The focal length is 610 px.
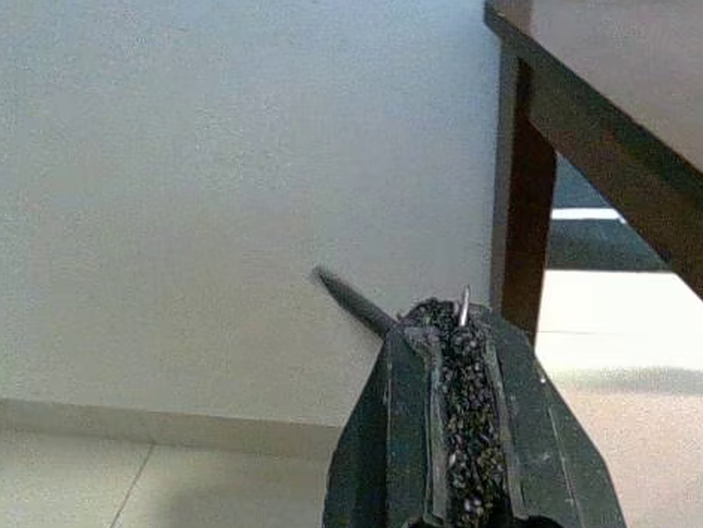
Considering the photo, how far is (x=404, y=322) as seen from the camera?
9.5 centimetres

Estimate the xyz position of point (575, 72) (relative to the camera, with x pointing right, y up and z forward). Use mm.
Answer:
(144, 123, 376)

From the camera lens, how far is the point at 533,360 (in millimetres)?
85

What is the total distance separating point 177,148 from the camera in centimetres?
67.4

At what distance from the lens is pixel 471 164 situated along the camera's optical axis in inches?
23.85

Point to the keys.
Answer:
[350,300]

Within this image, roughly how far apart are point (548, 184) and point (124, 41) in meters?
0.445

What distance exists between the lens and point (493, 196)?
623 mm

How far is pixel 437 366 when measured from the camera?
84mm

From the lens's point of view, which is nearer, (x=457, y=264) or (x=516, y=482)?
(x=516, y=482)

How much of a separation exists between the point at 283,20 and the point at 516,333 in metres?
0.536

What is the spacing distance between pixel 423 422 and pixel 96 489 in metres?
1.095

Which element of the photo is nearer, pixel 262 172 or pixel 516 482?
pixel 516 482

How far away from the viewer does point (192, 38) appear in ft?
1.949

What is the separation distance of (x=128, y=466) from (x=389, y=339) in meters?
1.089

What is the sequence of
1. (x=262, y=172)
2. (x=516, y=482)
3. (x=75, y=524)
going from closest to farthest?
(x=516, y=482) < (x=262, y=172) < (x=75, y=524)

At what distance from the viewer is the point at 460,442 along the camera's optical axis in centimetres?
7.2

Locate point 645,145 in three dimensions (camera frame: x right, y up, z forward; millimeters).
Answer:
(156, 63, 307)
